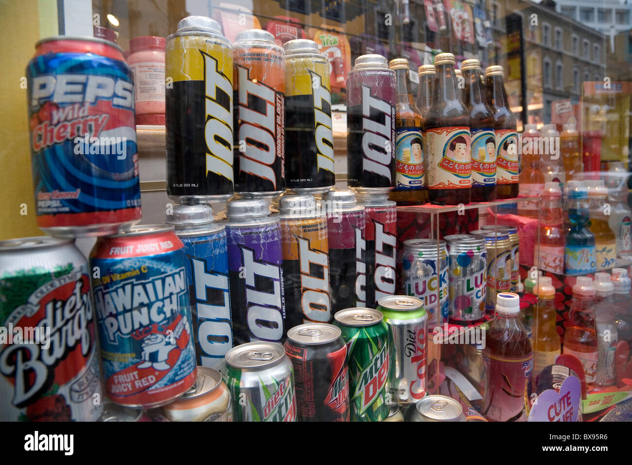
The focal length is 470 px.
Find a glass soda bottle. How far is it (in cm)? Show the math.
Pixel: (447, 139)
Edge pixels: (445, 53), (450, 204)
Apparent size = √((450 - 445)² + (204 - 53)²) = 151 px
Physical size ≈ 22.7 cm
Distance = focal length × physical size / apparent size = 470 × 22.7 / 151 = 70.7 cm
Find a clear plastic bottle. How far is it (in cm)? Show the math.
Pixel: (507, 363)
Edge pixels: (505, 420), (508, 292)
Apparent size = √((508 - 505)² + (420 - 292)²) = 128 px
Physical size ≈ 17.8 cm
Distance = focal length × physical size / apparent size = 470 × 17.8 / 128 = 65.4 cm
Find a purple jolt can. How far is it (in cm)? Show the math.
Pixel: (255, 272)
Edge pixels: (249, 199), (260, 339)
Apparent size = √((260 - 249)² + (339 - 199)²) = 140 px
Physical size ≈ 16.0 cm
Distance = focal length × physical size / apparent size = 470 × 16.0 / 140 = 53.7 cm
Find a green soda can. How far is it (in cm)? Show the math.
Pixel: (366, 362)
Edge pixels: (360, 307), (373, 420)
Apparent size = √((373 - 360)² + (420 - 307)²) = 114 px
Physical size ≈ 12.7 cm
Distance = focal length × physical size / apparent size = 470 × 12.7 / 114 = 52.4 cm
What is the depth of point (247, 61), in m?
0.55
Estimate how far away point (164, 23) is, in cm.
69.8
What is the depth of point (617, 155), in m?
1.00
